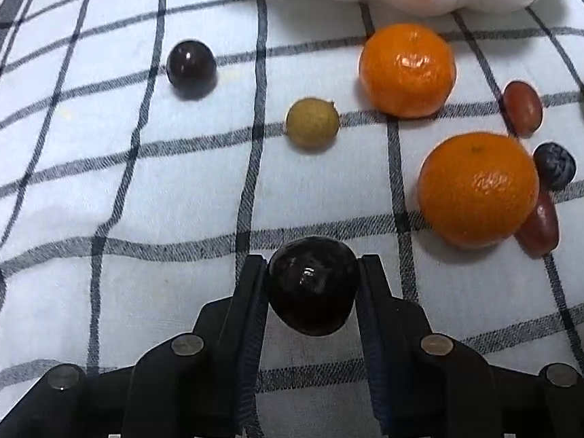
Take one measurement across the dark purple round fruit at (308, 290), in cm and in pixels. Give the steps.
Actual size ≈ 2.8 cm
Edges: (297, 331), (324, 237)
Size in pixels = √((324 - 297)² + (331 - 237)²) = 98 px
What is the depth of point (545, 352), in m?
0.128
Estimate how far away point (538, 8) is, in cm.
23.8
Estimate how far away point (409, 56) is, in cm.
16.9
